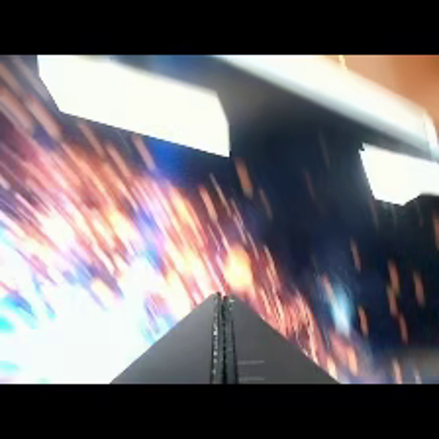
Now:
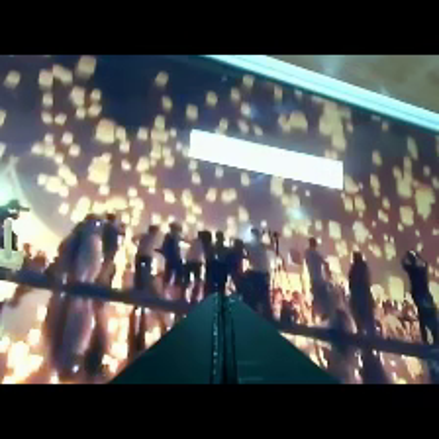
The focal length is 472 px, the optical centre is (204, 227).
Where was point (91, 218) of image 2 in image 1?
out of view
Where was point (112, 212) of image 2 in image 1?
out of view
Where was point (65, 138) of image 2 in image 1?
out of view
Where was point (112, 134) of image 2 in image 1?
out of view
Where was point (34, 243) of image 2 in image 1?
out of view
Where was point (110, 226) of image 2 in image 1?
out of view
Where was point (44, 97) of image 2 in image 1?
out of view
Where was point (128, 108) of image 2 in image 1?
out of view
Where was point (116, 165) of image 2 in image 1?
out of view
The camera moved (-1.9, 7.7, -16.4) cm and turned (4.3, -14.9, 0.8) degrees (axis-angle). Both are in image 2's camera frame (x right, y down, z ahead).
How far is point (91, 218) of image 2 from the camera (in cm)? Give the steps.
Match in image 1: out of view, so can't triangulate
Depth: about 65.8 cm
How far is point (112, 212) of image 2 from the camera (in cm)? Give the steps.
Match in image 1: out of view, so can't triangulate
Depth: about 67.5 cm
